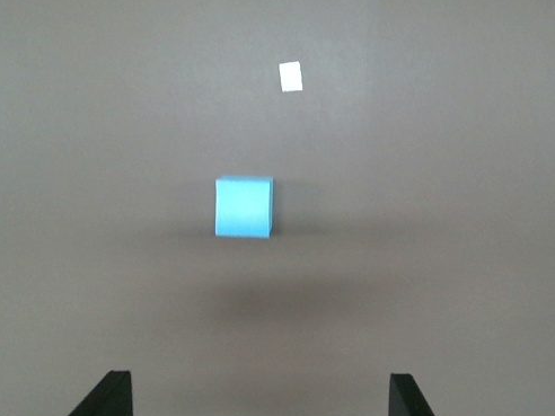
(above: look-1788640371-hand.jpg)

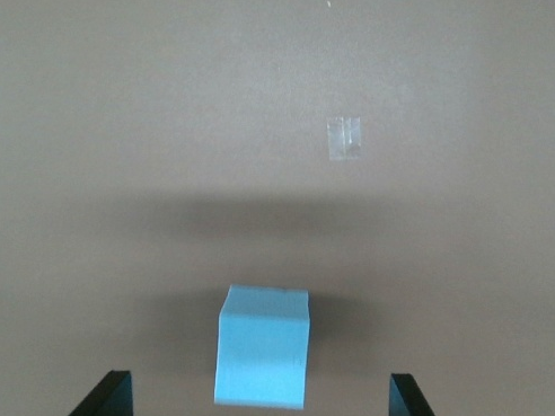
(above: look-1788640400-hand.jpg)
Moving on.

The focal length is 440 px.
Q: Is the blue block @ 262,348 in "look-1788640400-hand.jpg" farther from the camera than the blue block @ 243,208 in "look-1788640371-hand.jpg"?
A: no
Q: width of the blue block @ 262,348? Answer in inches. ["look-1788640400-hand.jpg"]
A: ~2.3 inches
